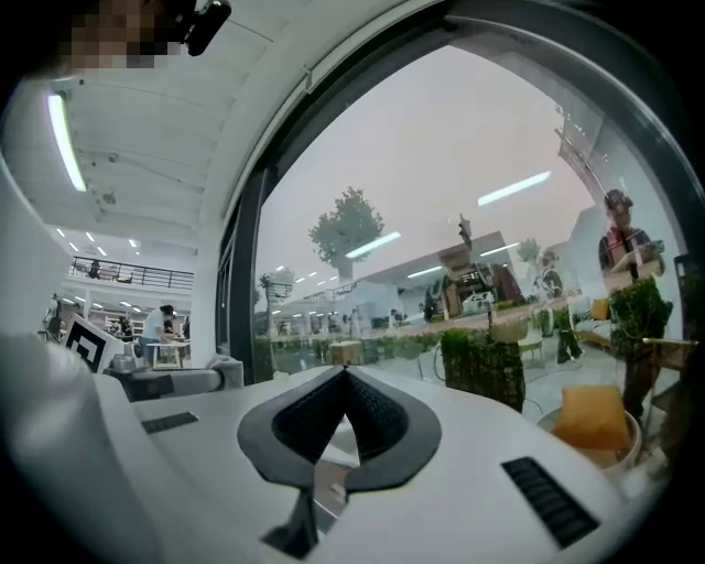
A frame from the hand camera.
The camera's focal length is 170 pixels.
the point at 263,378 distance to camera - 820 mm
